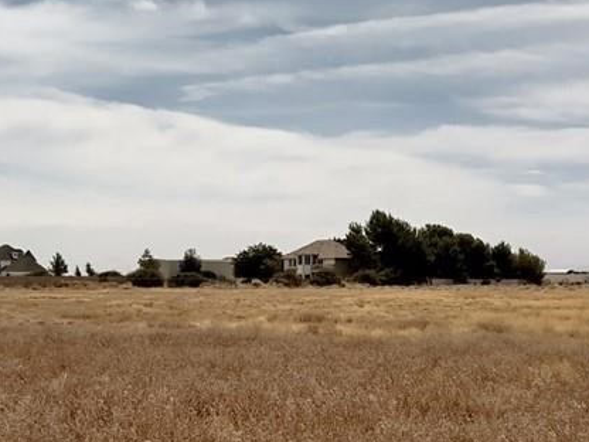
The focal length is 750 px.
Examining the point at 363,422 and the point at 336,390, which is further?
the point at 336,390

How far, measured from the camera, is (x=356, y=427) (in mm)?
7365

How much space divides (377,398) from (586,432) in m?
2.63

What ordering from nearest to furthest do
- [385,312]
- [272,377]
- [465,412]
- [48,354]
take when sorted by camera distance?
[465,412], [272,377], [48,354], [385,312]

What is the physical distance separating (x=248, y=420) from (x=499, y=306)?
3564 cm

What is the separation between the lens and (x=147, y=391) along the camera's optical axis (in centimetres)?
934

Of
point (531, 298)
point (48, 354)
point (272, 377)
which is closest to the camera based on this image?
point (272, 377)

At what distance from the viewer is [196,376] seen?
10.9 m

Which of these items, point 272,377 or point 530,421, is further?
point 272,377

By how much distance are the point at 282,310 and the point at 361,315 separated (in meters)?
4.97

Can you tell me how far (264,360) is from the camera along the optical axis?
42.7 feet

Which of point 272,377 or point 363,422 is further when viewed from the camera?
point 272,377

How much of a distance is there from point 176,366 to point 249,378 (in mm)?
2148

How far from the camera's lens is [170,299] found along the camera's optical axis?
168ft

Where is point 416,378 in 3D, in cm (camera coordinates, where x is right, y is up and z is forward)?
(179, -236, 1085)

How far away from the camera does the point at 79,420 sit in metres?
7.59

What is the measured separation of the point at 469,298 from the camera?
5410cm

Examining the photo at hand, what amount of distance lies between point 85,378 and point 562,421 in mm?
6704

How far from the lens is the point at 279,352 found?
14564mm

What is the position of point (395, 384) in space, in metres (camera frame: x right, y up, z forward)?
(1.40, -2.32, 10.29)

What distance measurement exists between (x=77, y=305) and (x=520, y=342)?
2912 cm

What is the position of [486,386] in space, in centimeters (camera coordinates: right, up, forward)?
(268, -236, 1040)

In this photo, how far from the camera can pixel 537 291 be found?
7393 cm
